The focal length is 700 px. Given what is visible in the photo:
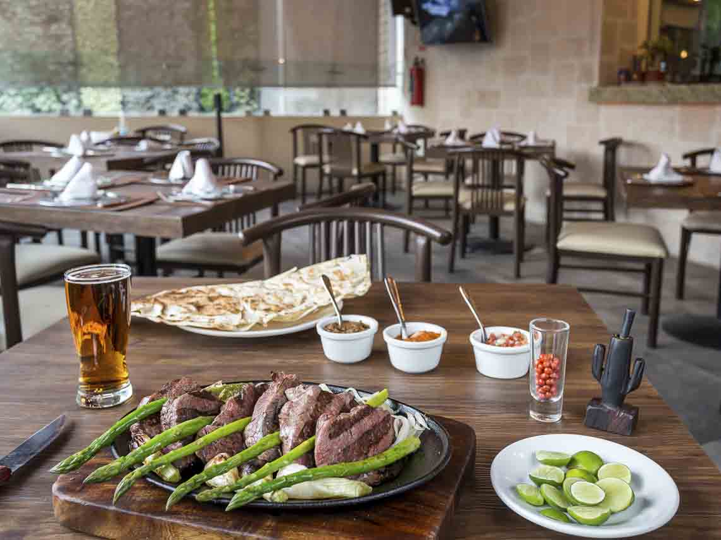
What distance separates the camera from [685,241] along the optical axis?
380 centimetres

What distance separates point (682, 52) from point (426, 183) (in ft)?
7.63

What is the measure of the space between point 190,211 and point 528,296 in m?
1.50

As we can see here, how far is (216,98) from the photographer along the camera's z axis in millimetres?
7878

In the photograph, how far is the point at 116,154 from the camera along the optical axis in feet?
16.1

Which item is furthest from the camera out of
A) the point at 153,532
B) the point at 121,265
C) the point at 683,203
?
the point at 683,203

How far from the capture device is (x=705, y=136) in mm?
4853

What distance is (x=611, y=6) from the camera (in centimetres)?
594

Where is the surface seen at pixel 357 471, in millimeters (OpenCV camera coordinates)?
(-3, 183, 631)

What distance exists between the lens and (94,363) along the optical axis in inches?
37.5

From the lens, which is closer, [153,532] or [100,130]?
[153,532]

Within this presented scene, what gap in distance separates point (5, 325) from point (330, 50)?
24.5 ft

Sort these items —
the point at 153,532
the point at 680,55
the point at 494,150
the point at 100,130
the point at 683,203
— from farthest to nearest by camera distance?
the point at 100,130 > the point at 680,55 > the point at 494,150 > the point at 683,203 > the point at 153,532

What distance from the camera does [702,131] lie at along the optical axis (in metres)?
4.88

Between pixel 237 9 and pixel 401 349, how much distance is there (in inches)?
326

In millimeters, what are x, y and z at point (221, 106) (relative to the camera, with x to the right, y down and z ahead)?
(-1601, -1882, 8015)

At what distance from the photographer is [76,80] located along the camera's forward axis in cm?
804

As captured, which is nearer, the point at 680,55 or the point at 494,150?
the point at 494,150

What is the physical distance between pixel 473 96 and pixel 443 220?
1852mm

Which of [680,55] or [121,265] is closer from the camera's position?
[121,265]

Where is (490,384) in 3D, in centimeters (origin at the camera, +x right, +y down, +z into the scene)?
(19, 17, 102)

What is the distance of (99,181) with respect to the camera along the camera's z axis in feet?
10.8

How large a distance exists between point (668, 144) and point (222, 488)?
537 centimetres
